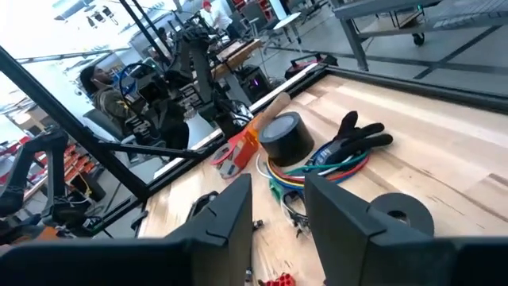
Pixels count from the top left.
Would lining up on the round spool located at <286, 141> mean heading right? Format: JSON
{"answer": true}
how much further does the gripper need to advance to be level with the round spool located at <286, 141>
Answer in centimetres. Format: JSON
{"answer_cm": 39.9}
